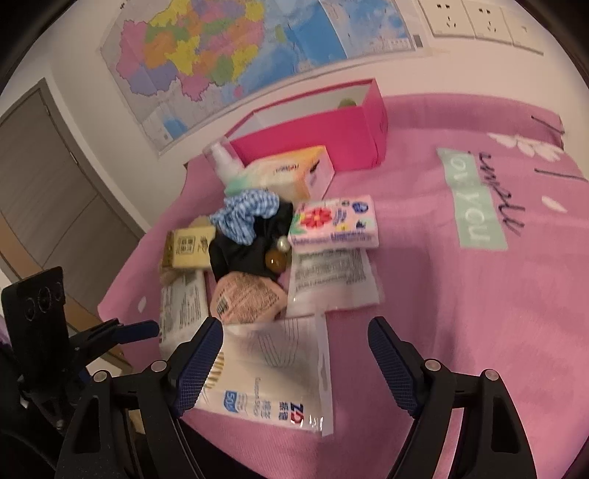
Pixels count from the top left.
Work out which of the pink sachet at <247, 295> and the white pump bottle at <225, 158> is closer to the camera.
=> The pink sachet is nearer.
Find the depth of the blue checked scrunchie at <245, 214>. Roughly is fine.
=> It's 20 cm away.
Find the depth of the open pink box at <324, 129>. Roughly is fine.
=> I'd say 26 cm.
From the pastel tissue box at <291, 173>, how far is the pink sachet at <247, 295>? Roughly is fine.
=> Around 14 cm, point to point.
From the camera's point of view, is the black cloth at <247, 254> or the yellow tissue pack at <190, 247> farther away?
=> The yellow tissue pack is further away.
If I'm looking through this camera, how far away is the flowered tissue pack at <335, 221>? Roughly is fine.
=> 18 cm, roughly.
